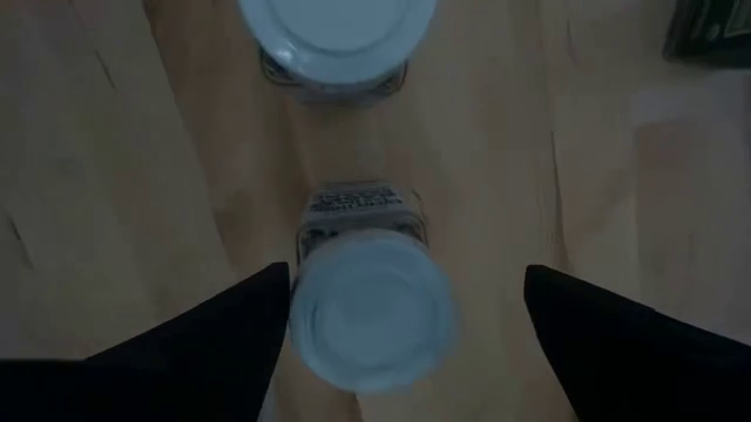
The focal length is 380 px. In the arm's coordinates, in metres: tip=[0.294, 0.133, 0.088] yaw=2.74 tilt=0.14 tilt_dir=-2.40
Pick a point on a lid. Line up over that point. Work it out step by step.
Lid: pixel (371, 320)
Going straight down, the gripper lands at: (415, 277)
Error right in the image ~ -0.013 m
Error up in the image ~ -0.008 m
Image right, in the arm's axes = (cos(yaw), sin(yaw)) = (cos(2.74), sin(2.74)) = (-0.920, 0.391)
Image up, in the arm's axes = (-sin(yaw), cos(yaw)) = (-0.391, -0.920)
Move = error right * image right + error up * image up = -0.013 * (-0.920, 0.391) + (-0.008) * (-0.391, -0.920) = (0.015, 0.002) m
Target = tip + move = (0.294, 0.133) + (0.015, 0.002) = (0.309, 0.135) m
Distance to move = sqrt(0.015**2 + 0.002**2) = 0.015 m
Lined up before moving (within 0.02 m)? 0.015 < 0.02, so yes
